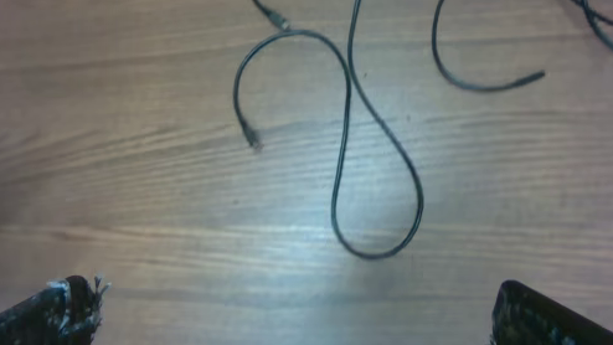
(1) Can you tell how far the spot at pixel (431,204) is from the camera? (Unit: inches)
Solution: around 17.2 inches
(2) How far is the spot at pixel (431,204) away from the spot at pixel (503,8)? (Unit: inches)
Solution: around 9.3 inches
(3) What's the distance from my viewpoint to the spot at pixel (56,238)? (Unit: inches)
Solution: around 19.5 inches
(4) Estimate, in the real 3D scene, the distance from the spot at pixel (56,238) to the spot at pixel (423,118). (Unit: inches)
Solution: around 18.3 inches
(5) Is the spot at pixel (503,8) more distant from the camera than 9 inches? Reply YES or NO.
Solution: YES
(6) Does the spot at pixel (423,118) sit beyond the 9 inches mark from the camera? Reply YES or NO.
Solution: YES
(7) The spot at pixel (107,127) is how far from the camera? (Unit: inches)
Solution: around 19.7 inches
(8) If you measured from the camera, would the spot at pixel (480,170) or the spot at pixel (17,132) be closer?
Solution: the spot at pixel (480,170)
